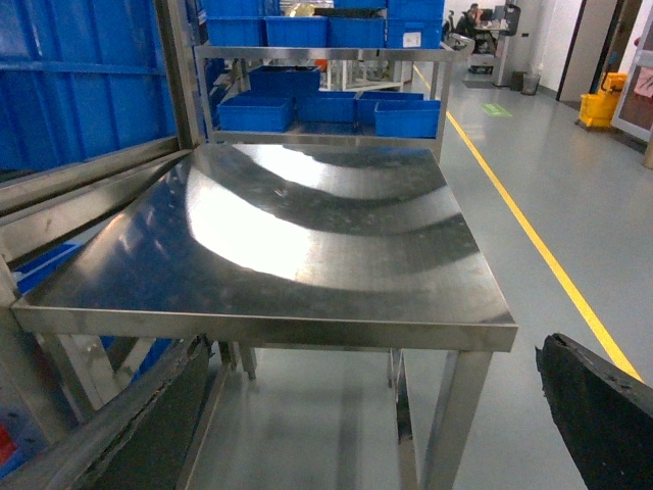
The range from the camera to the spot at <78, 336> is 0.473 m.
Relative to the camera, the steel table at <307, 226> sits at a depth of 0.617 m.
Of the spot at <127, 380> and the spot at <115, 298>, the more distant from the viewpoint is the spot at <127, 380>.
From the look of it, the spot at <484, 378> is 0.453 m from the camera.
